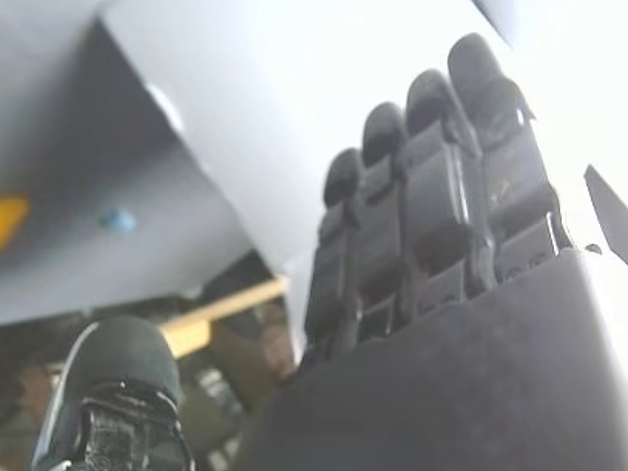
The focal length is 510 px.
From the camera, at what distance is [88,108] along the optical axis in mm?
330

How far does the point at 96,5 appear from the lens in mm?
264

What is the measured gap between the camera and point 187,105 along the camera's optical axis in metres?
0.250

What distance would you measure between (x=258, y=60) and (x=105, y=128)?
16.5cm

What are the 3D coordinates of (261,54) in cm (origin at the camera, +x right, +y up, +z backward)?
(-2.4, 8.4, -24.1)

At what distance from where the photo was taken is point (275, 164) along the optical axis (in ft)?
0.774

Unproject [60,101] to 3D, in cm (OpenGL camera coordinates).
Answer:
(-14.7, 7.8, -31.0)

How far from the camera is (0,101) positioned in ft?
0.927

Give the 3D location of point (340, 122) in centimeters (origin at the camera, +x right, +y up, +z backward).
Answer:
(1.2, 5.0, -22.8)

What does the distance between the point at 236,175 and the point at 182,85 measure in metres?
0.052

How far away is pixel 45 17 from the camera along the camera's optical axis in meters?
0.253

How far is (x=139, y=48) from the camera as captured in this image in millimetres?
259

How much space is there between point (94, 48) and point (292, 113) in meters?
0.131

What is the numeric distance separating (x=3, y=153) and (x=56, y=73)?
0.070 m

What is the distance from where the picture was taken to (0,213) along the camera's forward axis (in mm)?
357

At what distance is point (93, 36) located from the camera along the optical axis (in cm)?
28.0

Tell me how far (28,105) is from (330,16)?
18.2cm
